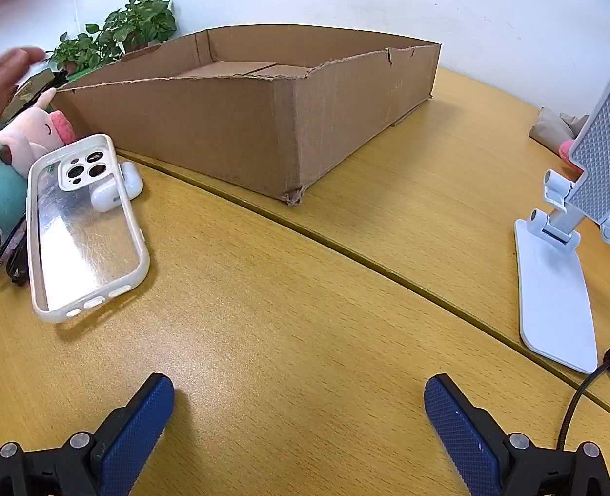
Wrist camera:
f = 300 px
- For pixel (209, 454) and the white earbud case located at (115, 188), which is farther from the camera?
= white earbud case located at (115, 188)
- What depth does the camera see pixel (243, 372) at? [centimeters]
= 12.8
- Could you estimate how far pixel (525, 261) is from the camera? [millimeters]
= 167
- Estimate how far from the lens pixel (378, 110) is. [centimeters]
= 25.6
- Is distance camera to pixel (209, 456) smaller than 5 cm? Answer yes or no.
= no
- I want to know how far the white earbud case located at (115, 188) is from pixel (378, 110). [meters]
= 0.237
